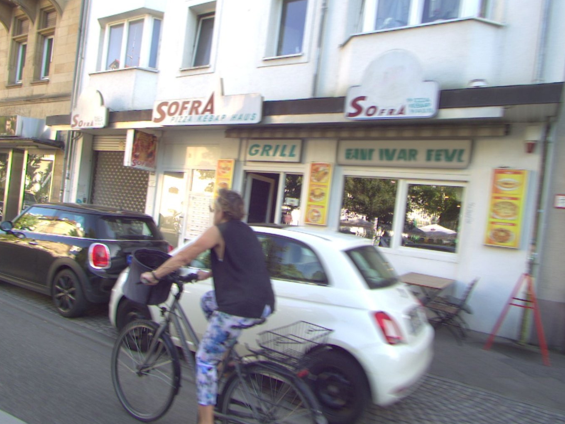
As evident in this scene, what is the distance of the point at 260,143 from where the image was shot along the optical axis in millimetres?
9168

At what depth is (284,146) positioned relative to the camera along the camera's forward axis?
8.82m

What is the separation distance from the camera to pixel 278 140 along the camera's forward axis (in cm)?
896

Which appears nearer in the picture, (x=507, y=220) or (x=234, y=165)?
(x=507, y=220)

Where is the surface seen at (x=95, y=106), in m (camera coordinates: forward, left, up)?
(10.44, 4.82, 2.61)

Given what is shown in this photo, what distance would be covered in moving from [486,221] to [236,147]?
17.6 feet

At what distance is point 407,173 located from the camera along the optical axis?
7582mm

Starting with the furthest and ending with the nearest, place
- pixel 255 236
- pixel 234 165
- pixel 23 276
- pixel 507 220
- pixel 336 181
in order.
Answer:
1. pixel 234 165
2. pixel 336 181
3. pixel 507 220
4. pixel 23 276
5. pixel 255 236

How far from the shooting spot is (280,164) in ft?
29.5

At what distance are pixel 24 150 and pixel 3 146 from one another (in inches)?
25.6

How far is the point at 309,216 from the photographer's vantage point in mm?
8350

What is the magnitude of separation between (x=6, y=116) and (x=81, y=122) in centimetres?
422

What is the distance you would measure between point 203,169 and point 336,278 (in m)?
7.21

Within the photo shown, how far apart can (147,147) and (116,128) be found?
0.89m

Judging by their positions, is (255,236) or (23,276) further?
(23,276)

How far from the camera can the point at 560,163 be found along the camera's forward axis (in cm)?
643

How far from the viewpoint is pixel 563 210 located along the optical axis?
20.8 feet

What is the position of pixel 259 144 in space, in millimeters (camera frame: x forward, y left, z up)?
(9179, 517, 1432)

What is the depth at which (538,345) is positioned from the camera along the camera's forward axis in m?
6.32

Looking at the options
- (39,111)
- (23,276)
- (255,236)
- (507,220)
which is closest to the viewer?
(255,236)

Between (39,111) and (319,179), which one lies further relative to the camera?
(39,111)

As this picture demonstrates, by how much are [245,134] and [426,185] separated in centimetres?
393

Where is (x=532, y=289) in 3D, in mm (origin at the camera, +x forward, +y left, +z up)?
(5631, -3342, -1002)
